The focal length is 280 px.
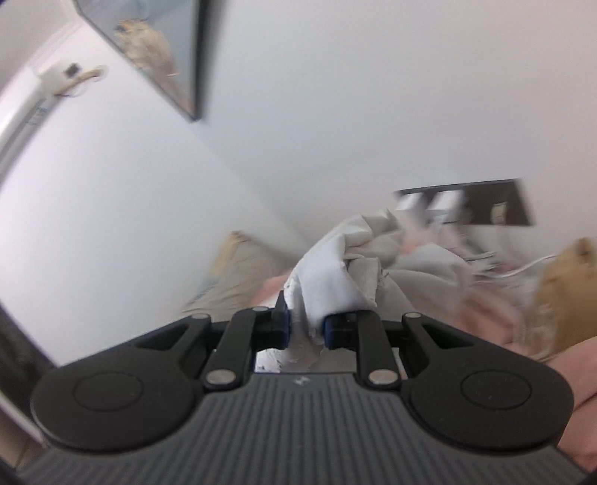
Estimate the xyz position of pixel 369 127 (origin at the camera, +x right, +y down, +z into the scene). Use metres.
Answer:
(0.109, -0.172, 0.427)

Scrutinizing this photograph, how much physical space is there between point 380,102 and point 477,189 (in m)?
0.189

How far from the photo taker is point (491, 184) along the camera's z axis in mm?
309

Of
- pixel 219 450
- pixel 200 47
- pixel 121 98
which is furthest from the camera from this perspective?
pixel 121 98

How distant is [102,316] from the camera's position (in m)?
1.107

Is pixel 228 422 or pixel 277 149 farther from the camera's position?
pixel 277 149

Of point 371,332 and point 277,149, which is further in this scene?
point 277,149

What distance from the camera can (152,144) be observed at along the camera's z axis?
3.859 ft

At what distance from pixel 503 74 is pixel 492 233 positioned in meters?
0.259

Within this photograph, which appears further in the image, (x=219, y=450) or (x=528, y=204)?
(x=528, y=204)

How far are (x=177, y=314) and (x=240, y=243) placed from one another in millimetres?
488

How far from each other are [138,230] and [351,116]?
1.163 meters

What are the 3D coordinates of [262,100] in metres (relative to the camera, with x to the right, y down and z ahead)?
(-0.094, -0.301, 0.583)

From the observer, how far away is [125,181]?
1142 mm

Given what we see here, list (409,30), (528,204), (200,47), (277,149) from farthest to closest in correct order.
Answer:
(277,149) → (200,47) → (528,204) → (409,30)

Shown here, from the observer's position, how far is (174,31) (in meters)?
0.498

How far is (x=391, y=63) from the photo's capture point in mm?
292

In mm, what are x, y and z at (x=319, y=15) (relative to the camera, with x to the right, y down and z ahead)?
(22, -293, 292)

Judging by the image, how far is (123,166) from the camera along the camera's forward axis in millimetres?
1131

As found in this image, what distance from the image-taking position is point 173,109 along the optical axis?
3.920 feet

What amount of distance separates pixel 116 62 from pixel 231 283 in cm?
135.6

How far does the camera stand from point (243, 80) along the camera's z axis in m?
0.561

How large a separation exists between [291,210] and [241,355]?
3.514ft
